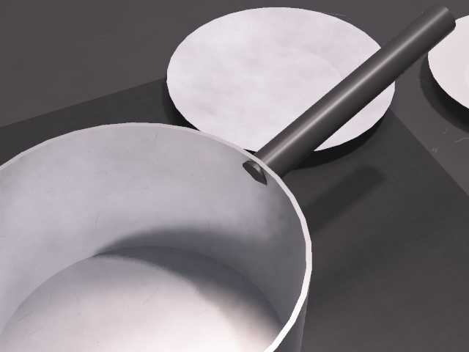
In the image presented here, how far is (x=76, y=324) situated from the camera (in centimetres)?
56.7

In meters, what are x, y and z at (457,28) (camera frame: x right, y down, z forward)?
(0.194, -0.129, 0.765)

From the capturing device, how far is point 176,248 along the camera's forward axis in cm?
61.1

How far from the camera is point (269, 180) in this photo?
20.07 inches

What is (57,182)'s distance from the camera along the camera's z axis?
54.8cm

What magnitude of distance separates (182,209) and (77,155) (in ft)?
0.270

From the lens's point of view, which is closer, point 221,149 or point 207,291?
point 221,149

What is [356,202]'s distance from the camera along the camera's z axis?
646mm

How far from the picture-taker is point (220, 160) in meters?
0.536

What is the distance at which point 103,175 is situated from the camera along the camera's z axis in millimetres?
560

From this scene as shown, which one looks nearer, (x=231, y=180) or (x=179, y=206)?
(x=231, y=180)

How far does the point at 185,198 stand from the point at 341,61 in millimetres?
242

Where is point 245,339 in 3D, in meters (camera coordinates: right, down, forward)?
(0.007, 0.104, 0.559)

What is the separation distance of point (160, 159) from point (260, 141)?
13.6 centimetres

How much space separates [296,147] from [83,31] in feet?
1.122

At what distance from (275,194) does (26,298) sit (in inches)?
7.48

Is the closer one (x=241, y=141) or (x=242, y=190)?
(x=242, y=190)

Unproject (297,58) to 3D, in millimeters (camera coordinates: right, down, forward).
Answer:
(55, -101, 757)

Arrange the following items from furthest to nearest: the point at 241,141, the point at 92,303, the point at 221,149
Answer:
the point at 241,141, the point at 92,303, the point at 221,149

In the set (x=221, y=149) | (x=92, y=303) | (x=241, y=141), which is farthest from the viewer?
(x=241, y=141)

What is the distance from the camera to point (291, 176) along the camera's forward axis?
2.181 ft

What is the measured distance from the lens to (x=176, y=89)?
71.0 centimetres

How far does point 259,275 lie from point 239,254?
20 mm
